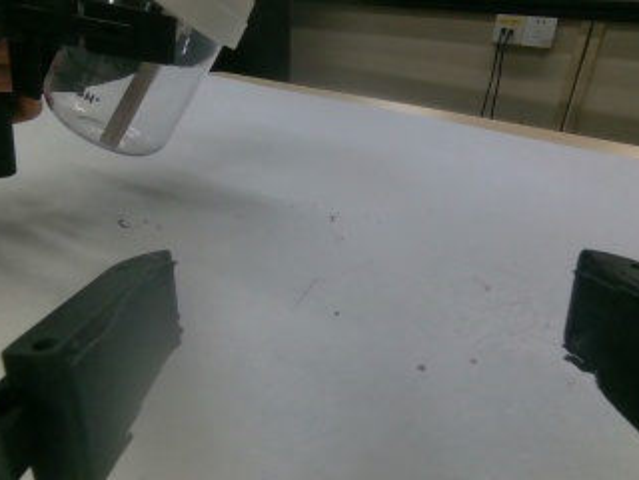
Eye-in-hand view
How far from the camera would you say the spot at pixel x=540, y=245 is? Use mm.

About 246 millimeters.

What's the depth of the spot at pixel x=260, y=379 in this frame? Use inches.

About 7 inches.

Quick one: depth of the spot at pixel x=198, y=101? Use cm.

About 50 centimeters.

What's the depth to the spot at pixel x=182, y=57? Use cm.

About 22 centimeters.

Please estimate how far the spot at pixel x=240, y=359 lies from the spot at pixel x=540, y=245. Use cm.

About 18 centimeters.

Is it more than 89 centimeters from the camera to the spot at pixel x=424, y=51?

Yes.

